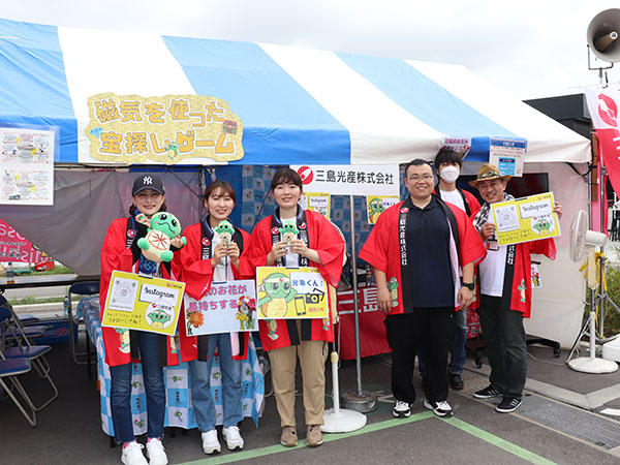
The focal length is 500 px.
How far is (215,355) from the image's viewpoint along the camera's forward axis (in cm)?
332

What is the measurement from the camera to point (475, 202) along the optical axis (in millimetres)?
4191

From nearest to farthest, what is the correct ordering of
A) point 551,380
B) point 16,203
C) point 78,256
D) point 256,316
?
1. point 16,203
2. point 256,316
3. point 551,380
4. point 78,256

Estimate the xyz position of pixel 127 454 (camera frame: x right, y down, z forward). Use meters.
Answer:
(-1.07, 1.30, 2.97)

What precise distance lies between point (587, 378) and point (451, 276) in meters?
2.03

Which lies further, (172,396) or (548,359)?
(548,359)

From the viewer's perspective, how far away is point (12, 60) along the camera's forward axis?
355 centimetres

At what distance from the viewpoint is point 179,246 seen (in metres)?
2.92

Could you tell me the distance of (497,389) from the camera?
3881 millimetres

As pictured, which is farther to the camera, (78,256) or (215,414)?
(78,256)

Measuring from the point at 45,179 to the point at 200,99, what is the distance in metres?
1.07

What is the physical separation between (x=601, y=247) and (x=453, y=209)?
2260 mm

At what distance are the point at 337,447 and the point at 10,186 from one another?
245cm

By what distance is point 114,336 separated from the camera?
9.39 ft

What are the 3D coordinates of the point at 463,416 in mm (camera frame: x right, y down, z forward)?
(1103, 1325, 3623)

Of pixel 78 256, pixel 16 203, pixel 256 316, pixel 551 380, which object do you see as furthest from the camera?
pixel 78 256

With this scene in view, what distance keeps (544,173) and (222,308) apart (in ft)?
12.4

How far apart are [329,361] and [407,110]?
2.58 metres

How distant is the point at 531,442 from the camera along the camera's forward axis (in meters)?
3.18

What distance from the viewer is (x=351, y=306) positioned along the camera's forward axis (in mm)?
4902

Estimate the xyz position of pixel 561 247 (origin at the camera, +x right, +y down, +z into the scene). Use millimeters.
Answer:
(2604, 155, 5219)

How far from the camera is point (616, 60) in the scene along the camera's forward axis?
5.62m

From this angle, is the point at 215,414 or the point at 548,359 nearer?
the point at 215,414
